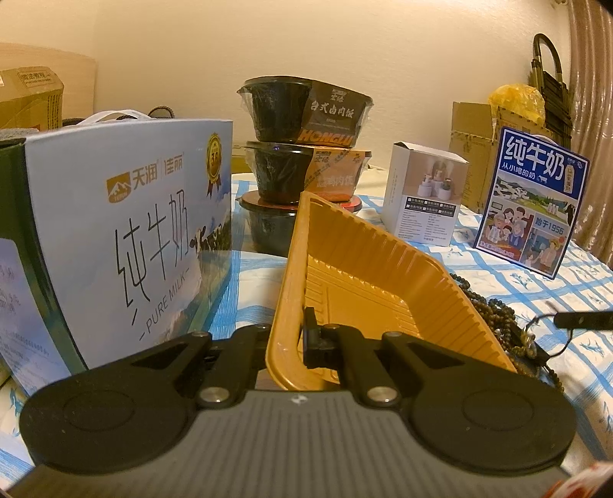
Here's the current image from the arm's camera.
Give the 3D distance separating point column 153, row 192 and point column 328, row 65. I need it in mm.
About 1245 millimeters

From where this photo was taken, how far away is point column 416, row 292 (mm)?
About 338 millimeters

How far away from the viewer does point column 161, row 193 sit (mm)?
About 156 millimeters

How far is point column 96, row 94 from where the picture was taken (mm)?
About 977 millimeters

